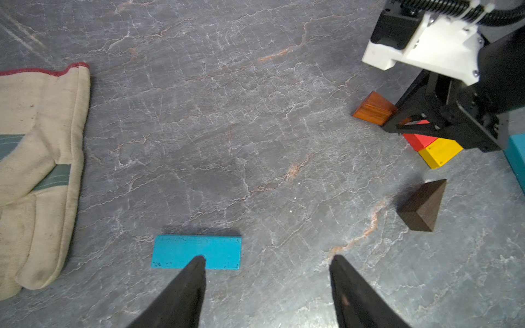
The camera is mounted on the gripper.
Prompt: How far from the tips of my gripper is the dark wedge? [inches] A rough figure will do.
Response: 8 inches

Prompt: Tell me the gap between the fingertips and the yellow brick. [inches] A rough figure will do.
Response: 11 inches

